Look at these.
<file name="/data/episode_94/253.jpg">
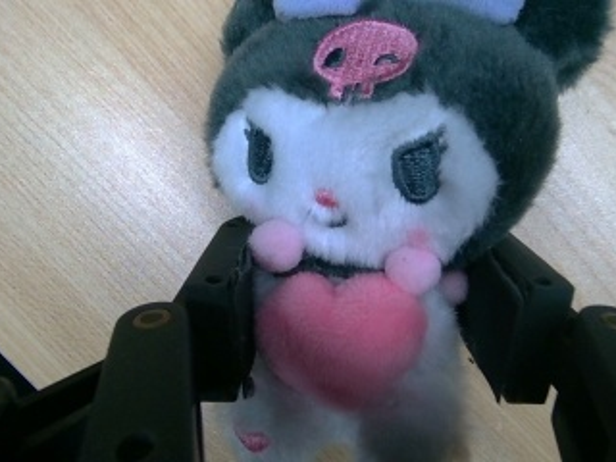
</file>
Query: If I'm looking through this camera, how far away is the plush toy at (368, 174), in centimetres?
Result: Approximately 6.1 cm
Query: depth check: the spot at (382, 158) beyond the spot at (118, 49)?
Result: No
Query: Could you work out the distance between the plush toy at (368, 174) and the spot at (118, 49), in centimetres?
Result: Approximately 10.2 cm
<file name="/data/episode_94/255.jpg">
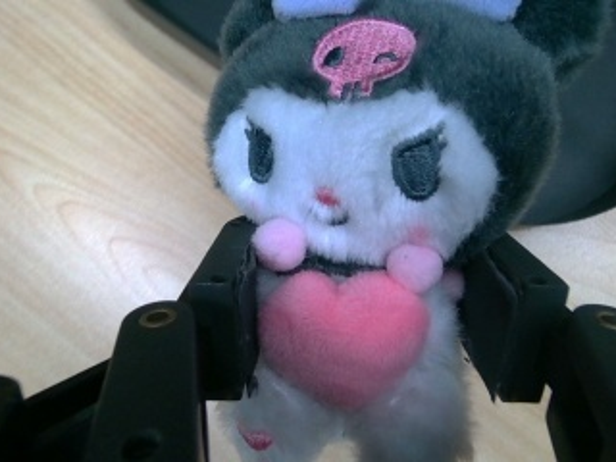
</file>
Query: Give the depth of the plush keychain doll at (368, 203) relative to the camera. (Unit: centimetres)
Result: Approximately 6.3 cm
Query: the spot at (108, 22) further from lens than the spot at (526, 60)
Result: Yes
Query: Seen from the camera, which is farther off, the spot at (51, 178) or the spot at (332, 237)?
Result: The spot at (51, 178)
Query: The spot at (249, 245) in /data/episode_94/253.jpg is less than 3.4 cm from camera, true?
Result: No
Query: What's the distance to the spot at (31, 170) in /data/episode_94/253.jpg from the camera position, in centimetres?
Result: Approximately 12.9 cm
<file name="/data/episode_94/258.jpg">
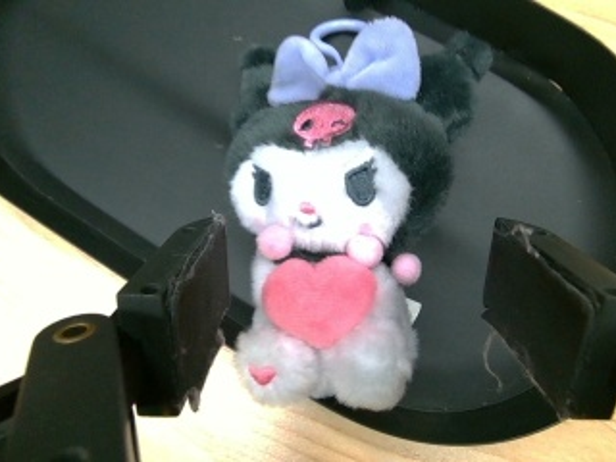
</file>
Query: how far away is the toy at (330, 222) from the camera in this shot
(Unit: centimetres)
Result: Approximately 12.0 cm
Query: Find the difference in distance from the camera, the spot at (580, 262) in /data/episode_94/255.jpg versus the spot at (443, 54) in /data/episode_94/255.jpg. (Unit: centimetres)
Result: Approximately 12.1 cm
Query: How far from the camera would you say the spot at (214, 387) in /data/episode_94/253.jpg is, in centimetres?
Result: Approximately 7.4 cm
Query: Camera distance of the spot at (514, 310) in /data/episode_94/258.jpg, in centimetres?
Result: Approximately 8.8 cm
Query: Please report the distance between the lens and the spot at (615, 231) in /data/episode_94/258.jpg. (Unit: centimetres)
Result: Approximately 15.6 cm
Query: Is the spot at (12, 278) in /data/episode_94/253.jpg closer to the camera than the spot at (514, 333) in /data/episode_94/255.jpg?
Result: No
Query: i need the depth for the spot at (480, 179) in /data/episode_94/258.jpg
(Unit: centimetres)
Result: Approximately 16.5 cm
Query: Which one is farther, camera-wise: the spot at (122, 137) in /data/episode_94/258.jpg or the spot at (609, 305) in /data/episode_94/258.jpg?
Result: The spot at (122, 137) in /data/episode_94/258.jpg
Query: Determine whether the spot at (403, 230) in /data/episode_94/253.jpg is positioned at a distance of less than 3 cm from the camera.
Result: No
